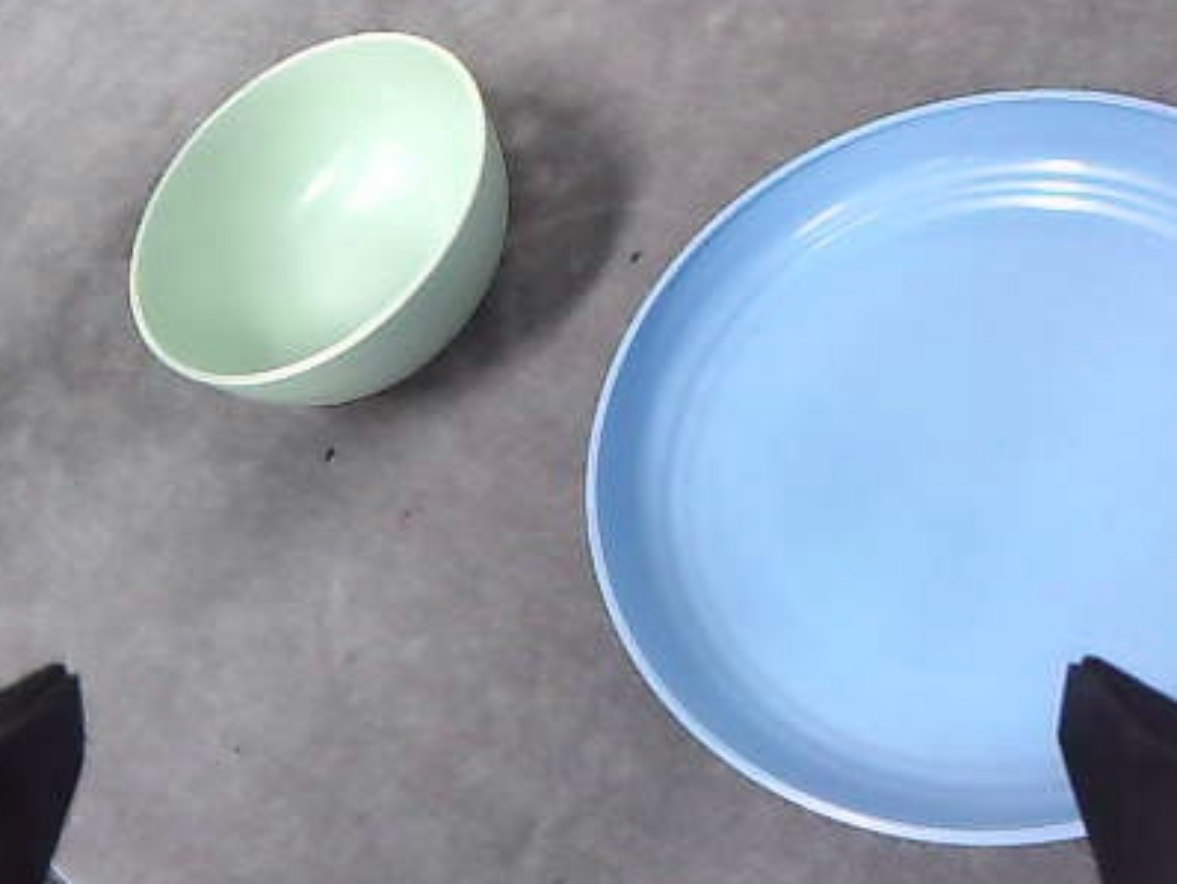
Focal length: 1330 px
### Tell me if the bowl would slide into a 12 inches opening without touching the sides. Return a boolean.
True

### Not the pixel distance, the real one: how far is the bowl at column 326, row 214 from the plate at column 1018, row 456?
10.5 inches

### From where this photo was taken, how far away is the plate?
13.4 inches

